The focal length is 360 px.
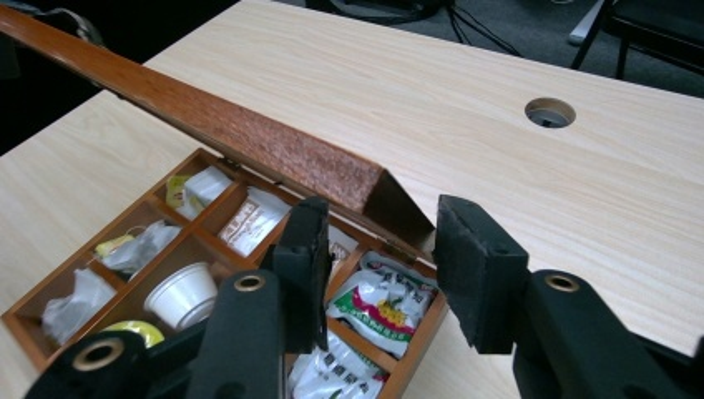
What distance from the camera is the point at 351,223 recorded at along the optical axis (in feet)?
0.87

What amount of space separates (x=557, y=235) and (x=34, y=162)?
1.906 feet

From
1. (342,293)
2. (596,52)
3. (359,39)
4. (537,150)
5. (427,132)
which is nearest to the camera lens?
(342,293)

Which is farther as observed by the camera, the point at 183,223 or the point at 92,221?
the point at 92,221

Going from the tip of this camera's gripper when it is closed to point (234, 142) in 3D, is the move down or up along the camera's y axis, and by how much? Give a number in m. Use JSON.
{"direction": "up", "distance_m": 0.023}

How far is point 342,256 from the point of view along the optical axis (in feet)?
0.88

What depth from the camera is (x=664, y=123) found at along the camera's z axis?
354 millimetres

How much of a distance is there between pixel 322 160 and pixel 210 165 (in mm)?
281

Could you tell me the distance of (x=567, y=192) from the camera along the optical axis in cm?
32.1

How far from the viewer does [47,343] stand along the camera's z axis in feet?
0.84

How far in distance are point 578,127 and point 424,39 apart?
0.24m

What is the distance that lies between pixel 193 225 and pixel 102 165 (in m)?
0.22

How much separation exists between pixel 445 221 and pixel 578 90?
40.0 cm

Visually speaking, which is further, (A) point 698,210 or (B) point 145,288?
(A) point 698,210

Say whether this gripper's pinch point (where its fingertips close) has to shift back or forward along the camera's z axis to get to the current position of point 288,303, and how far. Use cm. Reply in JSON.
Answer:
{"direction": "back", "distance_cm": 3.8}

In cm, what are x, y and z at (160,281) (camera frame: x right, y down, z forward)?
(-14.5, 6.3, 27.3)

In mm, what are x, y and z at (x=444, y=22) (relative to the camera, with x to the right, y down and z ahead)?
(415, -790, 1606)

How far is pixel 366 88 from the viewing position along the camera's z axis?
1.455ft

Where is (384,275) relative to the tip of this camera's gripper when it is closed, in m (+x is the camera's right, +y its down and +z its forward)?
(0.014, 0.045, 0.133)

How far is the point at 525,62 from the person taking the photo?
437 millimetres

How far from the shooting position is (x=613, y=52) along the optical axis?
1368 millimetres

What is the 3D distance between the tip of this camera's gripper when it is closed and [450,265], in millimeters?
30

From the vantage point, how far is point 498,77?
426 millimetres

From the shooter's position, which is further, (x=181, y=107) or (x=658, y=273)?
(x=658, y=273)

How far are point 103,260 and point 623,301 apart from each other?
0.39 meters

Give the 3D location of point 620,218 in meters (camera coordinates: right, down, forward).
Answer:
(0.224, 0.016, 0.299)

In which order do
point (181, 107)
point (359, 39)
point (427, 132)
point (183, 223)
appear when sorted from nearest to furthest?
1. point (181, 107)
2. point (183, 223)
3. point (427, 132)
4. point (359, 39)
